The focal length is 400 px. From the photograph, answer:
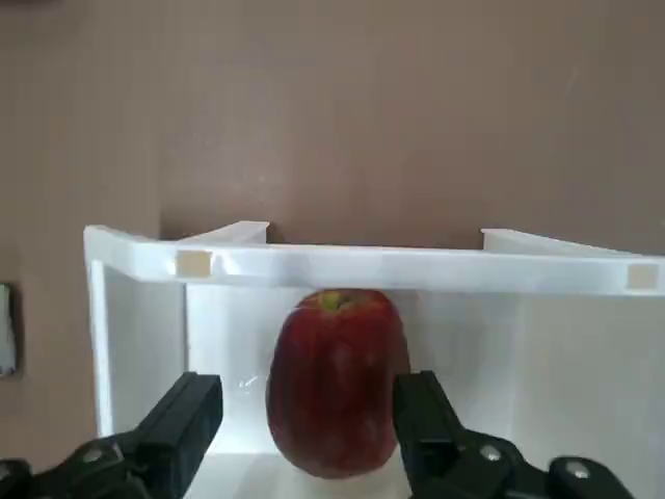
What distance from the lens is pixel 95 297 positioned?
165mm

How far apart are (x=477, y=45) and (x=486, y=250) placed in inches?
4.29

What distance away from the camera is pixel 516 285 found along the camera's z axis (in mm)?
117

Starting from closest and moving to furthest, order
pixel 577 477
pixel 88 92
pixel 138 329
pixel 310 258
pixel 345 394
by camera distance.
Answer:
1. pixel 577 477
2. pixel 310 258
3. pixel 345 394
4. pixel 138 329
5. pixel 88 92

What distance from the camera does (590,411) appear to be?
0.610 ft

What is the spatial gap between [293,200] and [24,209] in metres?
0.149

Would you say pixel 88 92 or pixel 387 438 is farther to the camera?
pixel 88 92

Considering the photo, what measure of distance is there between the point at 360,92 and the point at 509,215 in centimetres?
10.7

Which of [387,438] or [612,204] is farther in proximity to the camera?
[612,204]

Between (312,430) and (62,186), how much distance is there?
0.186 meters

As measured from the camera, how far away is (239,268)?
0.377ft

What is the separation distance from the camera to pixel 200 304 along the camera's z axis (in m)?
0.229

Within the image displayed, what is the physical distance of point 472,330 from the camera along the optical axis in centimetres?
23.4

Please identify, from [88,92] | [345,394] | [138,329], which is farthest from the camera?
[88,92]

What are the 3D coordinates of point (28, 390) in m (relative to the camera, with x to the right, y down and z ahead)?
(-0.180, 0.080, 0.234)

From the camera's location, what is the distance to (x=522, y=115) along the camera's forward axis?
0.711 feet

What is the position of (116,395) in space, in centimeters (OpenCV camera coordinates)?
(-9.6, 6.2, 17.5)

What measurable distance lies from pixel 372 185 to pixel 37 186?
0.601ft

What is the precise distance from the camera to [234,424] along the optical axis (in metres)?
0.239

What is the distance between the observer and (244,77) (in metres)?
0.212

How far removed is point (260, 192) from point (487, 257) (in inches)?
5.48

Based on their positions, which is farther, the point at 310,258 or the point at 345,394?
the point at 345,394

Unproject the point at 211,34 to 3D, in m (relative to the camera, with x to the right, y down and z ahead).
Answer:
(-0.065, -0.115, 0.209)
